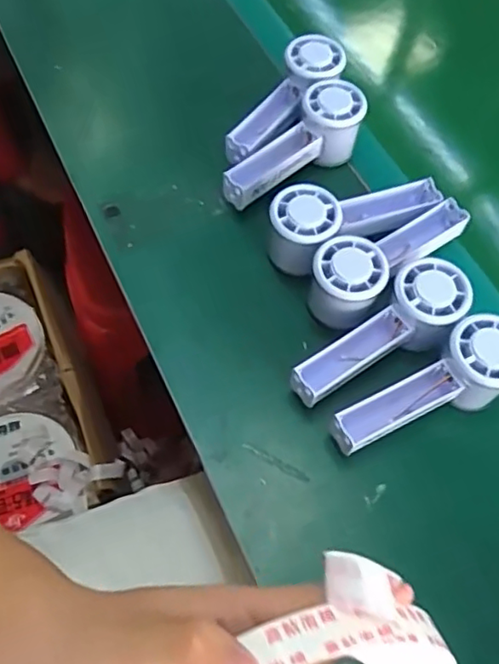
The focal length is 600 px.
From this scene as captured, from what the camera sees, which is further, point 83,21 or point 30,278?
point 30,278

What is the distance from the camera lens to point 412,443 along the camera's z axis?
461 millimetres

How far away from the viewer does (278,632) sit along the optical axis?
23.2 centimetres

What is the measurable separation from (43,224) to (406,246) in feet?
3.197

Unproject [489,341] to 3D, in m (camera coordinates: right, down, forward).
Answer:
(0.175, 0.007, 0.440)

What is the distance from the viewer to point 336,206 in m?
0.498

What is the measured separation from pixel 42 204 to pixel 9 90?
0.290 metres

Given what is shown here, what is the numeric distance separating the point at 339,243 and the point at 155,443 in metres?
0.793

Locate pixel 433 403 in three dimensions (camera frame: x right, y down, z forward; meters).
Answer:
(0.134, 0.052, 0.440)

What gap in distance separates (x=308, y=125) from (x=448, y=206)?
0.482 ft

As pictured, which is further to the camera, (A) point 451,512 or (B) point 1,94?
(B) point 1,94

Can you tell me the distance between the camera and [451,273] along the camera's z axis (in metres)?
0.470

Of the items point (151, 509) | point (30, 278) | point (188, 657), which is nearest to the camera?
point (188, 657)

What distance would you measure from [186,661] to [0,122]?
1.067 metres

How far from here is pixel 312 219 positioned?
48.9 centimetres

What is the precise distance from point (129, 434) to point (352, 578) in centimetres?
97.2

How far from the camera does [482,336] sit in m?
0.442

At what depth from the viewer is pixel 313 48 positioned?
0.584 metres

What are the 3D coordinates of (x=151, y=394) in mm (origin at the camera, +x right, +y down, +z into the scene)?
(-186, 118, 1142)

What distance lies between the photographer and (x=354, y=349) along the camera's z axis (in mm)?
476

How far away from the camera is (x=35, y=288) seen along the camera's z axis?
0.992m

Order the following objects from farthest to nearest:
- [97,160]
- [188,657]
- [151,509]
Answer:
[97,160] > [151,509] > [188,657]
